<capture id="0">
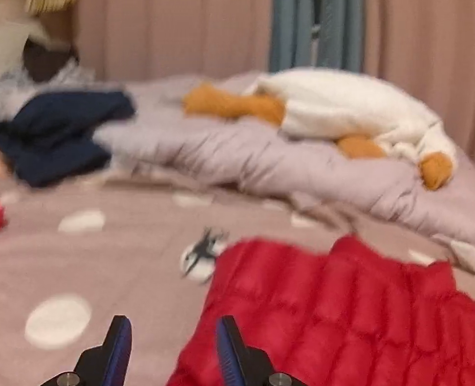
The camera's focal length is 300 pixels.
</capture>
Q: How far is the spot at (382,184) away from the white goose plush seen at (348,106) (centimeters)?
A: About 22.9 centimetres
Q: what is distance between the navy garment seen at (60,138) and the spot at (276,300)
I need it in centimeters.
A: About 54.3 centimetres
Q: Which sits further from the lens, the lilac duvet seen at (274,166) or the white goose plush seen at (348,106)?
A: The white goose plush
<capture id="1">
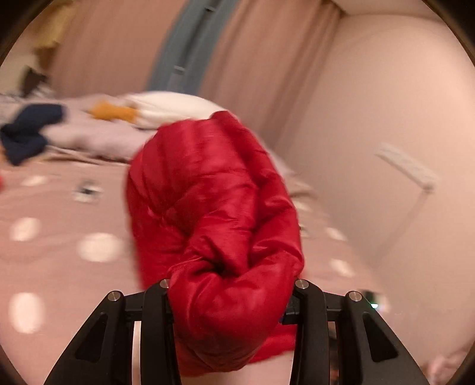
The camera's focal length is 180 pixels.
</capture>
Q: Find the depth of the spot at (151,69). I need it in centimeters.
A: About 92.0 centimetres
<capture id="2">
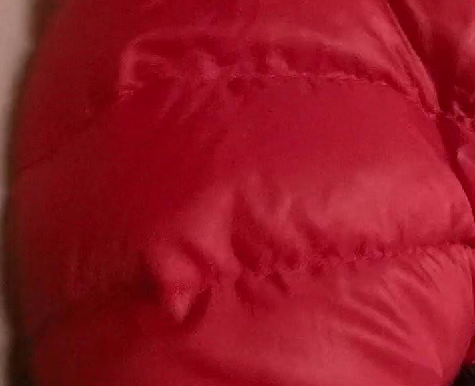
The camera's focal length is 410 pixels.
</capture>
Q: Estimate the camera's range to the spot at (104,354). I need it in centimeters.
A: About 6.1 centimetres
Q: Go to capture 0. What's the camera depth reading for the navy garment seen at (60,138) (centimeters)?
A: About 54.0 centimetres
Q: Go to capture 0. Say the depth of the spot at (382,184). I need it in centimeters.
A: About 47.1 centimetres
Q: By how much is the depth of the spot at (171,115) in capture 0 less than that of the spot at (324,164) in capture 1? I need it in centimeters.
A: 39.7 centimetres
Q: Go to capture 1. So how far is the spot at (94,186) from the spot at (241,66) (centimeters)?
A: About 126.2 centimetres
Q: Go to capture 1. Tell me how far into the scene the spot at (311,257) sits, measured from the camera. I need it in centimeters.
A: About 44.8 centimetres
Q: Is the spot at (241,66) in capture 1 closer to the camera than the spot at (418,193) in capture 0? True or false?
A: False
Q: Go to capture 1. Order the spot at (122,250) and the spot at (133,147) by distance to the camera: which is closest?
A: The spot at (122,250)
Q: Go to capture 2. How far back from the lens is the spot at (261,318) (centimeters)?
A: About 6.0 centimetres
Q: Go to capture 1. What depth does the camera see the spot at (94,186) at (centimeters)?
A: About 36.3 centimetres
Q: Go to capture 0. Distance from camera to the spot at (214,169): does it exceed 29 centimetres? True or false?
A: True
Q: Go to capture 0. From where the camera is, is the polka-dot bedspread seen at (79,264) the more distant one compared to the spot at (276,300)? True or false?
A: True
